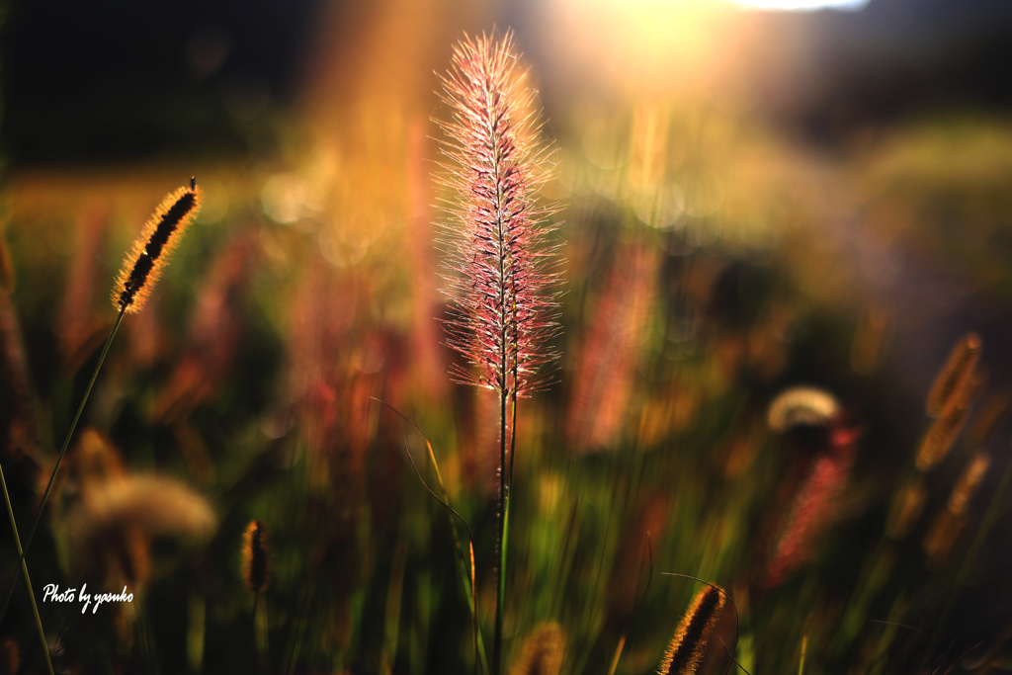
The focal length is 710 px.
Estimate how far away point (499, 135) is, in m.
0.272
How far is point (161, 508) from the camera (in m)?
0.355
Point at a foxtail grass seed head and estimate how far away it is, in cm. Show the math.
Position in the image: (497, 221)
Opposite edges: (481, 37), (509, 391)
Apparent span = √((509 − 481)² + (391 − 37)²) = 355 px
Actual span ≈ 14.1 cm
Distance = focal length × actual span / apparent span = 710 × 14.1 / 355 = 28.2 cm
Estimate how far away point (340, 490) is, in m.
0.399
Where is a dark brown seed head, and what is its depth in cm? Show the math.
Position in the image: (155, 247)
Opposite edges: (120, 307), (195, 180)
Apparent span = √((195 − 120)² + (307 − 180)²) = 147 px
Actual span ≈ 5.7 cm
Distance = focal length × actual span / apparent span = 710 × 5.7 / 147 = 27.5 cm
